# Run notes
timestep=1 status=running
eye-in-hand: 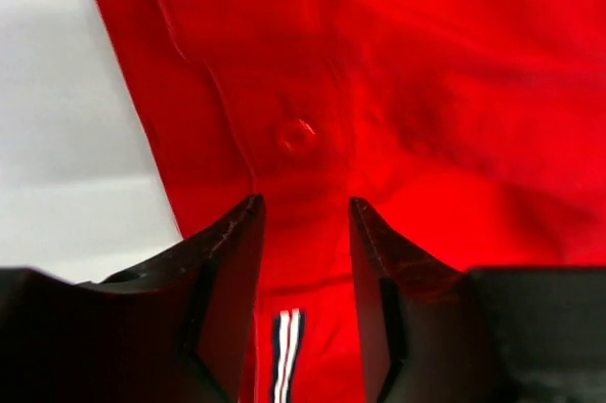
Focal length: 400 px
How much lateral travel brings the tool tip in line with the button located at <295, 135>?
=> 0.4 centimeters left
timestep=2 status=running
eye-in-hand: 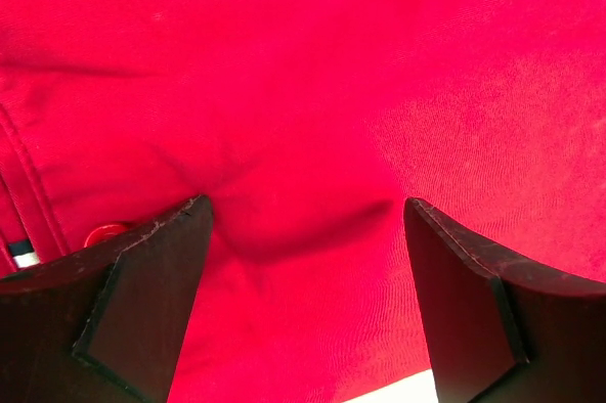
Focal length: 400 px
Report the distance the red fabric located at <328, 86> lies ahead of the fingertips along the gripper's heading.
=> 3.2 centimeters
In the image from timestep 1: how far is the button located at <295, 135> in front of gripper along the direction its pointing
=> 2.2 centimeters
